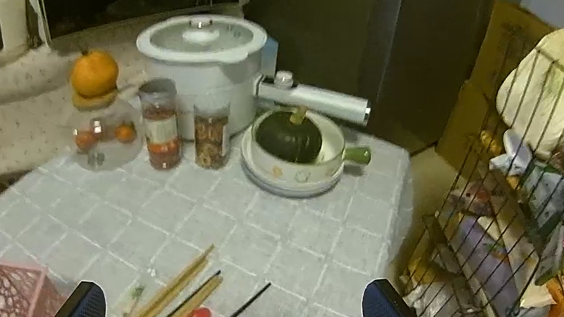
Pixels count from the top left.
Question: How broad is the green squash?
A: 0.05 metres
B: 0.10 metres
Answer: B

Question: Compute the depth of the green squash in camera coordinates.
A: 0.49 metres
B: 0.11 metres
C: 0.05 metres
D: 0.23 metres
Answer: A

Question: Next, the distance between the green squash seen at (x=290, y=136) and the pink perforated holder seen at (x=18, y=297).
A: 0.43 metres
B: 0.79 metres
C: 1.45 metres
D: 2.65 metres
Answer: A

